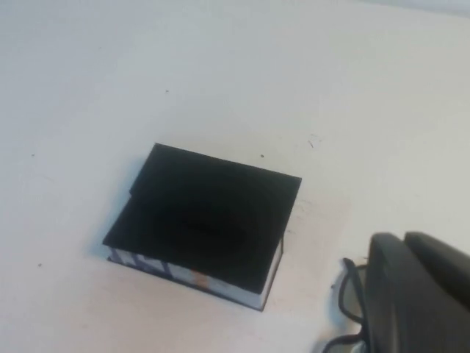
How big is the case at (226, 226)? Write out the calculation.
Physical size: about 16.6 cm
Edges: (129, 194), (283, 245)
Size in the image = sqrt((283 - 129)^2 + (245 - 194)^2) = 162 px
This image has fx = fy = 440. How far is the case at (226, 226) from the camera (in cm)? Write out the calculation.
Distance = focal length * physical size / size in the image = 440 * 16.6 / 162 = 45.1 cm
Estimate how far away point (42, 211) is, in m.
0.510
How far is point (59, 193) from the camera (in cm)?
52.3
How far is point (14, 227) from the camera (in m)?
0.501
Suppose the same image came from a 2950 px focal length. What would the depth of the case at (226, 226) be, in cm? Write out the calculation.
Distance = focal length * physical size / size in the image = 2950 * 16.6 / 162 = 302.3 cm
